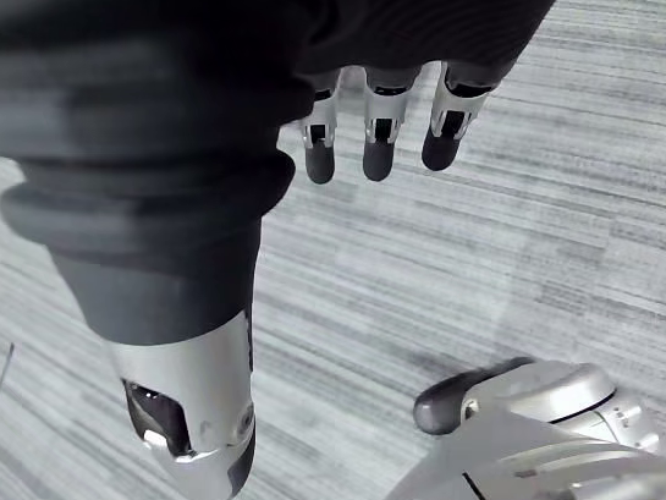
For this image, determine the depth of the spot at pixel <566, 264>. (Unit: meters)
0.519 m

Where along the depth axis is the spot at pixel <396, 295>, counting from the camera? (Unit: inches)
22.6 in

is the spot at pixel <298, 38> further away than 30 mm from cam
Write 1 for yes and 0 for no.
1

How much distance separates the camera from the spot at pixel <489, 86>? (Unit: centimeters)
12.5 cm

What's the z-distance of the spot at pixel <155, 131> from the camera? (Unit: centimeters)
4.7 cm

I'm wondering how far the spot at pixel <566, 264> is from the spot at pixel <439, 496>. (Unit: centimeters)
49.2 cm

